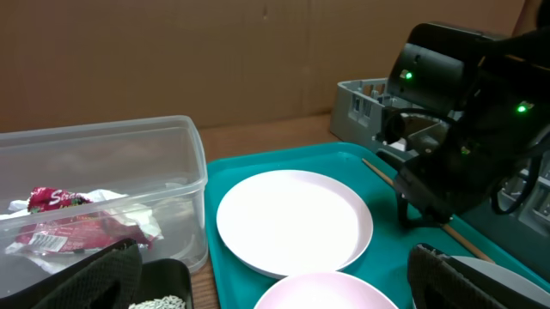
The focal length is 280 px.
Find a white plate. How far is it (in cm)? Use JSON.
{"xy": [295, 219], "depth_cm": 35.6}
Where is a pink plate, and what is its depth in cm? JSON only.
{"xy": [331, 290], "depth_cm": 23.3}
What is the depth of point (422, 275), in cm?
8.7
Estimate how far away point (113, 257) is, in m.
0.08
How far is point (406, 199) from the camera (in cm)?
32.8
